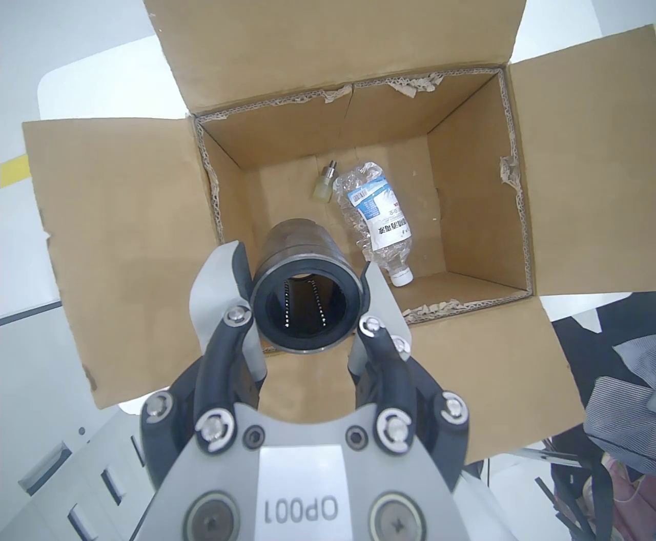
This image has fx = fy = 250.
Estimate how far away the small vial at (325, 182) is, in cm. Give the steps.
Actual size: about 6.3 cm
Endpoints: (320, 200), (332, 160)
Apparent size = sqrt((332 - 320)^2 + (200 - 160)^2) = 42 px
Depth = focal length * actual size / apparent size = 250 * 6.3 / 42 = 37.5 cm
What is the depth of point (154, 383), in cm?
20.0
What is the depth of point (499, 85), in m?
0.224
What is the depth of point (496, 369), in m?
0.214
